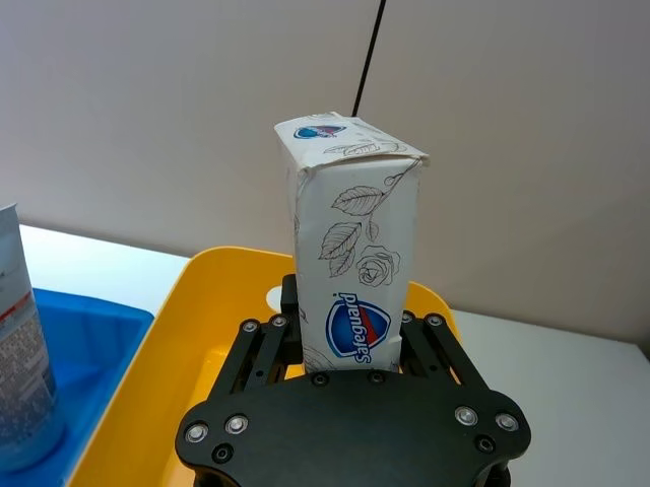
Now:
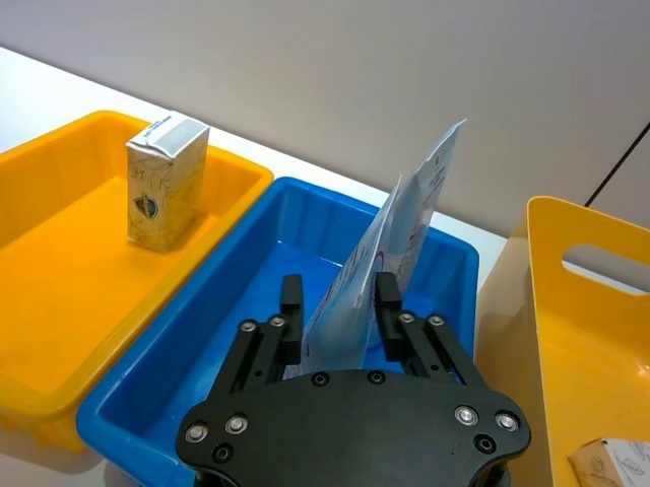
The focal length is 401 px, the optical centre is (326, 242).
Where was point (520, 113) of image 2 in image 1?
[216, 143]
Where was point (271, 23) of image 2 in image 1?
out of view
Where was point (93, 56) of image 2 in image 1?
out of view
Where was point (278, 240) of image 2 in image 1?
out of view
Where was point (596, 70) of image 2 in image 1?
[267, 96]
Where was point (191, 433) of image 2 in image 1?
on the gripper
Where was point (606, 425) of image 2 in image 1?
hidden
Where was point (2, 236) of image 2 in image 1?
out of view
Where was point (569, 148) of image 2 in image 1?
[277, 173]
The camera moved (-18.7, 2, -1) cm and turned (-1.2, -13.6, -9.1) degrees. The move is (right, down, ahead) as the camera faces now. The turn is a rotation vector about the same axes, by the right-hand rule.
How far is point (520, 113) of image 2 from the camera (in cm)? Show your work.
Same point in image 1: (216, 143)
Lens distortion: small
Corrected for the turn = (216, 143) rotated by (1.2, 13.6, 9.1) degrees = (330, 129)
Parallax in x = 330 - 520 = -190 px
Pixels from centre = 330 - 326 = 4 px
Depth = (focal length · move right - pixels from centre · move ahead) / parallax = (401 · (-18.7) - 4 · (-1)) / (-190) = (-7498.7 - (-4)) / (-190) = -7494.7 / (-190) = 39.4 cm
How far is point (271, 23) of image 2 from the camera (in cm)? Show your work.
Same point in image 1: out of view, so can't triangulate
Depth ≈ 39.9 cm
